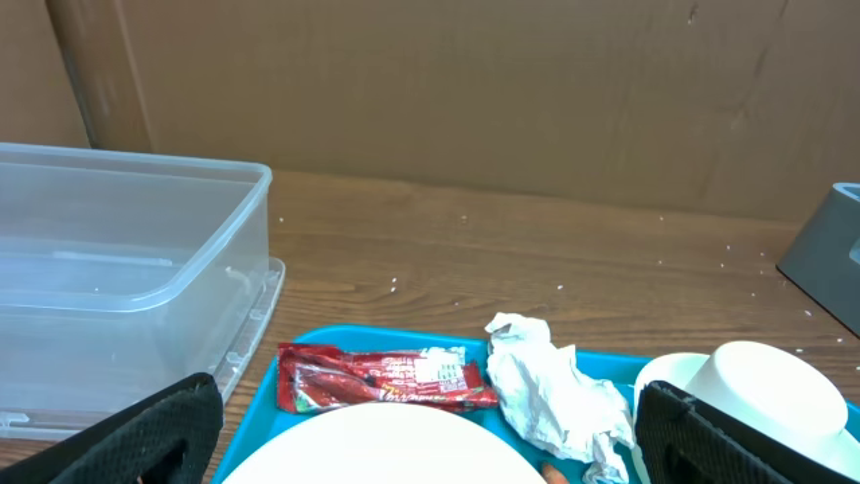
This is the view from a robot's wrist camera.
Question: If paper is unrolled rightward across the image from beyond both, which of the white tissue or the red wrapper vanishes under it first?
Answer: the red wrapper

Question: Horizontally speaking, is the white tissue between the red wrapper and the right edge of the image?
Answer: yes

